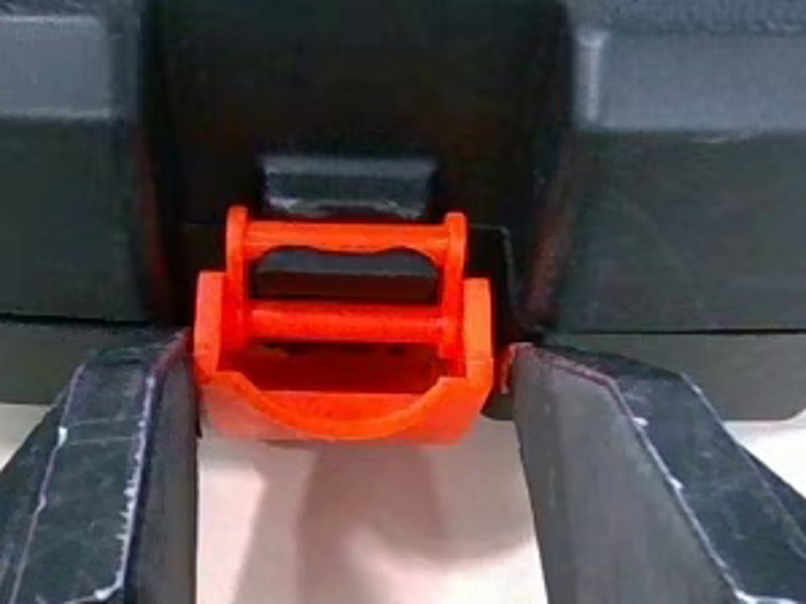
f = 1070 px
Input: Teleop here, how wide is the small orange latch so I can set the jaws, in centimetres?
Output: 2.7 centimetres.
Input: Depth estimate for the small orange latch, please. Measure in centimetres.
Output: 10.0 centimetres.
